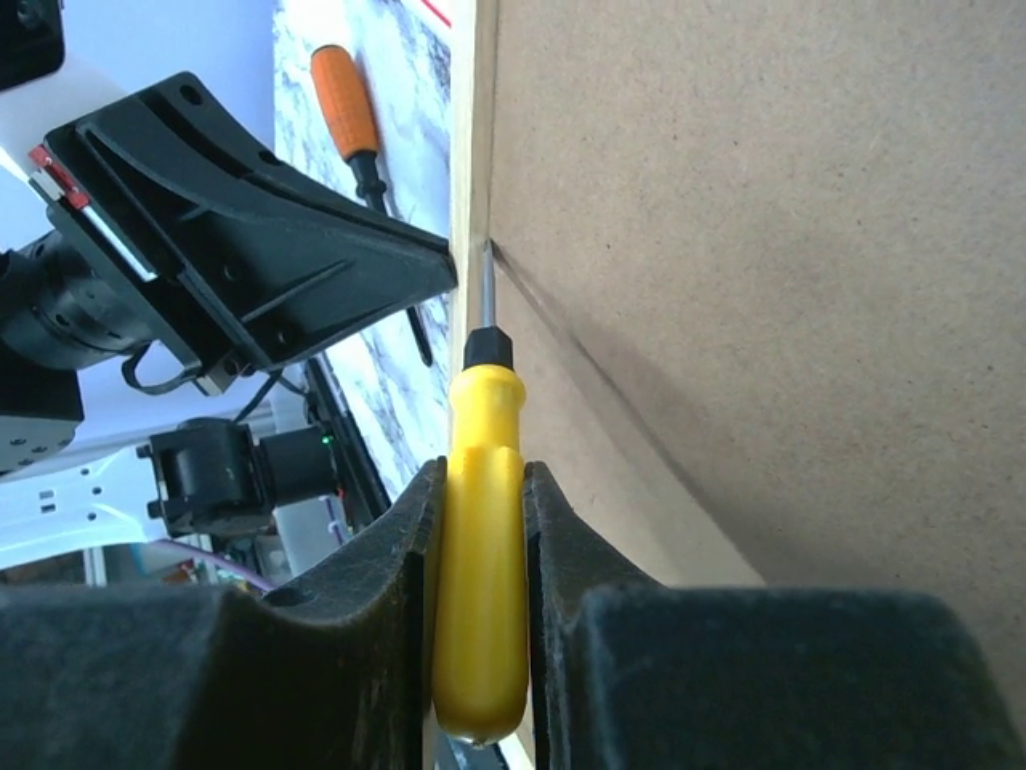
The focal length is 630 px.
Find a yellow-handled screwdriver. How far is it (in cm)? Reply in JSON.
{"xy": [481, 562], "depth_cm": 10.8}
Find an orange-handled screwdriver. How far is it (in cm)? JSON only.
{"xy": [348, 121], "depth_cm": 34.5}
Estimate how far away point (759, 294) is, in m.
0.114
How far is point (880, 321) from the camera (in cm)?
9.4
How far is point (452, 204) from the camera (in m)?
0.212
